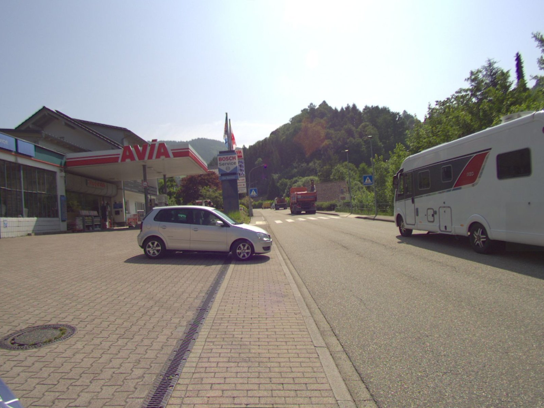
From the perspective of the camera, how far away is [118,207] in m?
28.4

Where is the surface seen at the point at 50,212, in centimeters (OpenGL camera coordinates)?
(-1288, -47, -1901)

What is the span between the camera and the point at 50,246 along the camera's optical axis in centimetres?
1152

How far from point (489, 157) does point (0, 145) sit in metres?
19.0

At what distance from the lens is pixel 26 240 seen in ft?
45.1

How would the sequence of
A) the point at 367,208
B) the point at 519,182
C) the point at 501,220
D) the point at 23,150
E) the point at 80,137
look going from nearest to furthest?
the point at 519,182
the point at 501,220
the point at 23,150
the point at 80,137
the point at 367,208

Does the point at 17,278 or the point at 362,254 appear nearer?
the point at 17,278

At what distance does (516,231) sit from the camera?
22.7ft

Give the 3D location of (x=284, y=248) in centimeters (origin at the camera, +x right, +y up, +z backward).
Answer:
(42, -157, -1226)

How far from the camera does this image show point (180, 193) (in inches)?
2113

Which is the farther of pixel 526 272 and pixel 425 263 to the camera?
pixel 425 263

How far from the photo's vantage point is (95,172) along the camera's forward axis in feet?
73.9

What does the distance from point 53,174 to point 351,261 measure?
19.7 metres

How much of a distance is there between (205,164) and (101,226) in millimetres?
9442

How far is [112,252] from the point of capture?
1037 centimetres

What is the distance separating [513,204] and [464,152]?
6.39ft

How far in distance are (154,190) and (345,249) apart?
3192 centimetres

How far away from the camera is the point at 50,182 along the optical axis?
20.3 meters

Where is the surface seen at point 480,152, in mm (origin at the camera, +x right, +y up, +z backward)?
(4681, 1133, -7908)

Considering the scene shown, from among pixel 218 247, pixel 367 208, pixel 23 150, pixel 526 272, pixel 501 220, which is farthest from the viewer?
pixel 367 208

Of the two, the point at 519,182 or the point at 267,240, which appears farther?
the point at 267,240

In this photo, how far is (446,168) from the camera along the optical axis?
9.34 m

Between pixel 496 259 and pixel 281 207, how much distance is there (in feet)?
235
